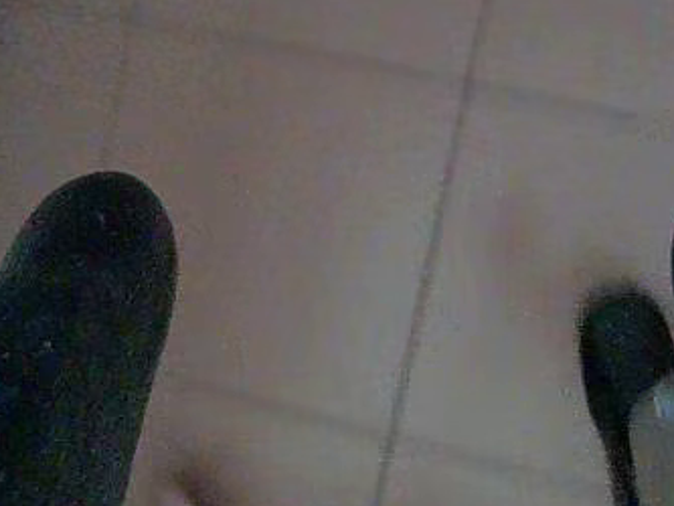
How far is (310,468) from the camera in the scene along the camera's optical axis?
69.9cm

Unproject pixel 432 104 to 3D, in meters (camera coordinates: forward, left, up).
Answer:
(0.659, -0.078, 0.122)

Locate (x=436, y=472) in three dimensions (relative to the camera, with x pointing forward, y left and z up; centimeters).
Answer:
(67.7, -8.2, -17.9)

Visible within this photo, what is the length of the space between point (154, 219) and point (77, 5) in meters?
0.702

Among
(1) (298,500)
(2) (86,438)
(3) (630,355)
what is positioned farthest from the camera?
(1) (298,500)

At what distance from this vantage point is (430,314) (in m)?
0.672

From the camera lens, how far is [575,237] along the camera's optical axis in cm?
64.0

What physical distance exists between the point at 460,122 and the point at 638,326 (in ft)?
0.694

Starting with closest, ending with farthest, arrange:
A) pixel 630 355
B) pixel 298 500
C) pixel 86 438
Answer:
pixel 86 438
pixel 630 355
pixel 298 500

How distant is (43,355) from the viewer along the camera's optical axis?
70 millimetres

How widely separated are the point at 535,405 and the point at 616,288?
0.114m

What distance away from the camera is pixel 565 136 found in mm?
638

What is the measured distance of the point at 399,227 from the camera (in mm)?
672

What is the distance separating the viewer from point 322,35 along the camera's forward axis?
0.679m

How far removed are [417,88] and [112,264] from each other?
0.598 metres

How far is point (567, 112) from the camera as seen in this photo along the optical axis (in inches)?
25.06

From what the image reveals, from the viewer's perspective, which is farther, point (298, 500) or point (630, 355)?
point (298, 500)

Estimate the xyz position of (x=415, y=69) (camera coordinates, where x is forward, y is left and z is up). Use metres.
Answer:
(0.662, -0.065, 0.150)

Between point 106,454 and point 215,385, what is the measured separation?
0.646 metres

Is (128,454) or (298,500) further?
(298,500)

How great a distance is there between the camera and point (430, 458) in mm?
677

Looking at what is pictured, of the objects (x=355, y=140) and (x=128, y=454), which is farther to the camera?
(x=355, y=140)
